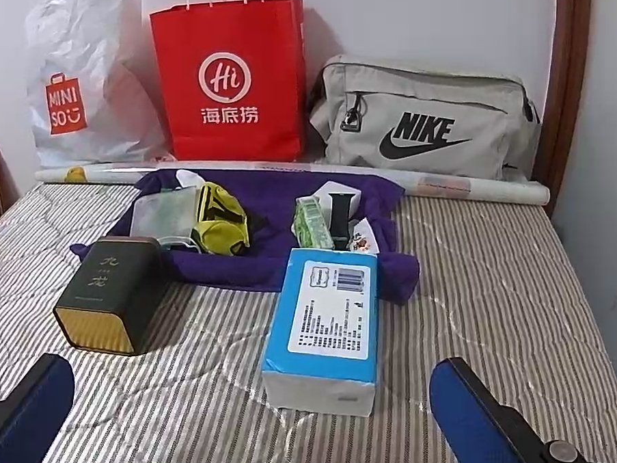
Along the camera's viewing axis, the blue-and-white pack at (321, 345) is 32.8 centimeters out.
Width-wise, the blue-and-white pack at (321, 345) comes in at 8.8 centimeters.
